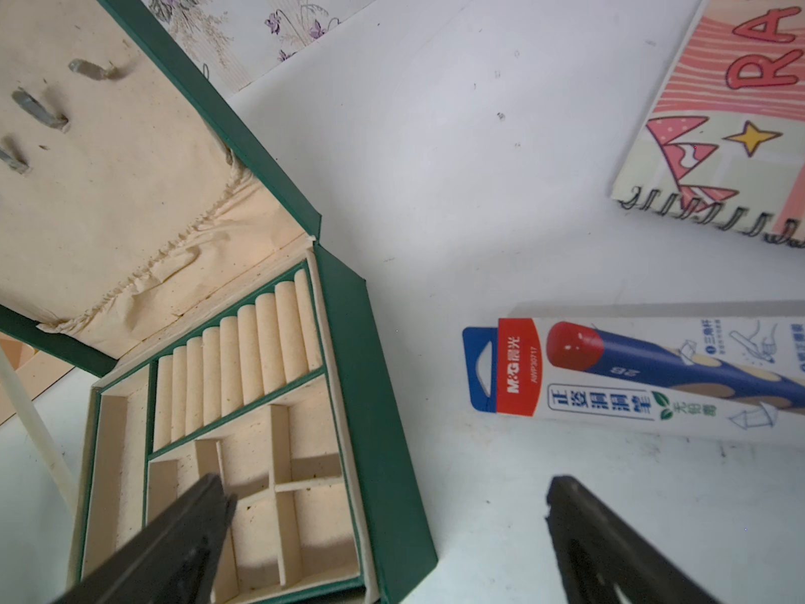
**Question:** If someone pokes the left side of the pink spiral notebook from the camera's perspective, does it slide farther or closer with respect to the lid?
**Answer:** farther

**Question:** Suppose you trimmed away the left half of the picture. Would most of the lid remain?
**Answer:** no

